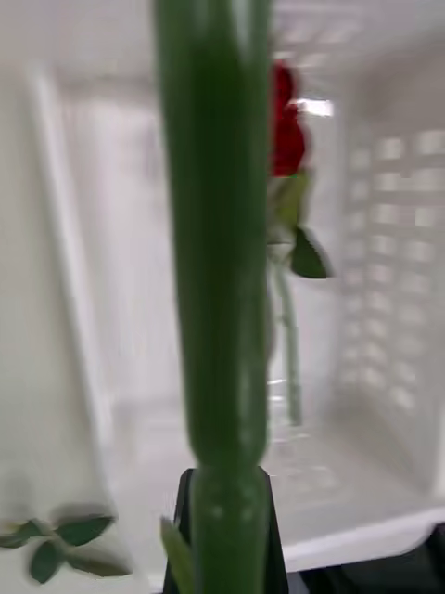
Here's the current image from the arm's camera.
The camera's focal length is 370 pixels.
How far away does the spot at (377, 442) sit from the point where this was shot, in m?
0.33 m.

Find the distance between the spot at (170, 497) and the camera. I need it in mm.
302 mm.

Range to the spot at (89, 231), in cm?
29 cm.

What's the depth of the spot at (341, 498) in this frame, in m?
0.29 m.

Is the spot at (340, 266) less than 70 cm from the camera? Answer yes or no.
Yes.

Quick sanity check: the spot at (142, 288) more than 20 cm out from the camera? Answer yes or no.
Yes.

